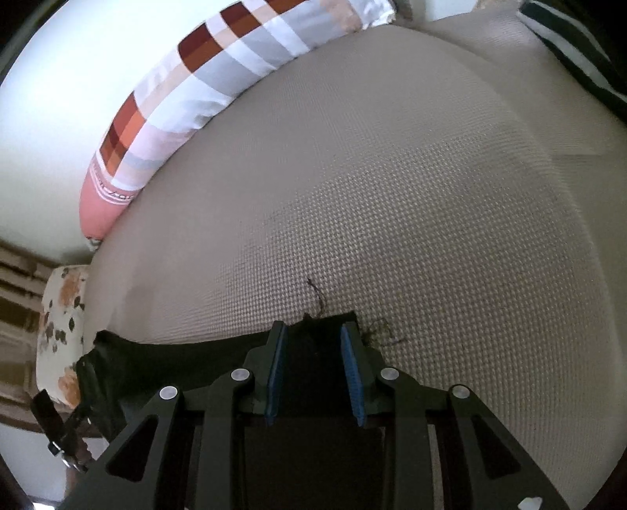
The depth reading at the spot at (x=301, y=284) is 14.0 cm.
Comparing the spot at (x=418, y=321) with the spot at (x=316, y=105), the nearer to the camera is the spot at (x=418, y=321).
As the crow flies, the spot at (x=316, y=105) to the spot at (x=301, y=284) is 16.5 cm.
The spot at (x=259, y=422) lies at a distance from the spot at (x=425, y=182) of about 13.6 cm.
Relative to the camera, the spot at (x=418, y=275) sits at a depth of 10.7 cm.
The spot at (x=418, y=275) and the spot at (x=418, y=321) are 2.1 cm apart.
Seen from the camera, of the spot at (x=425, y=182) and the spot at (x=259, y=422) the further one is the spot at (x=425, y=182).
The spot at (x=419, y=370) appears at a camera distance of 9.5 cm.
